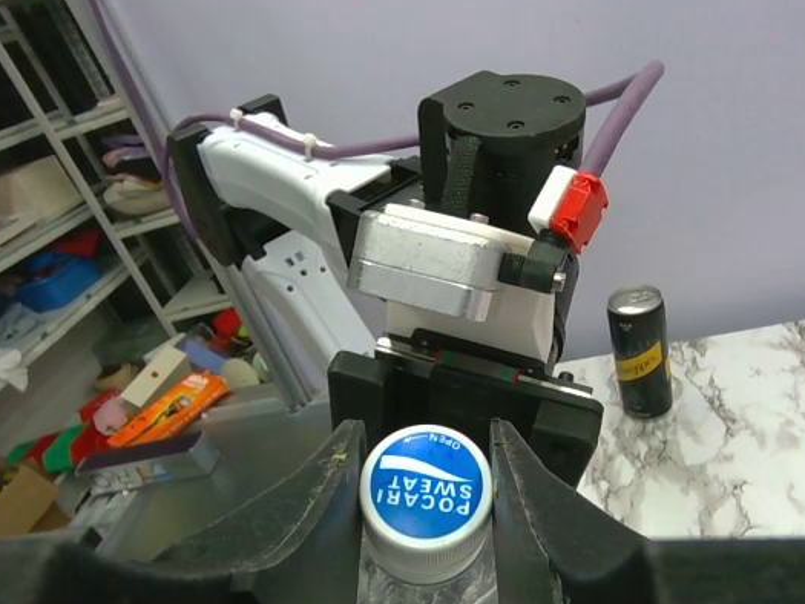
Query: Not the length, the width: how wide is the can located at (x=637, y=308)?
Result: 53 millimeters.
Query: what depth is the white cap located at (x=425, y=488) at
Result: 108 millimeters.
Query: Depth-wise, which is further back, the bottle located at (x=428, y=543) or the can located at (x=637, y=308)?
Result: The can.
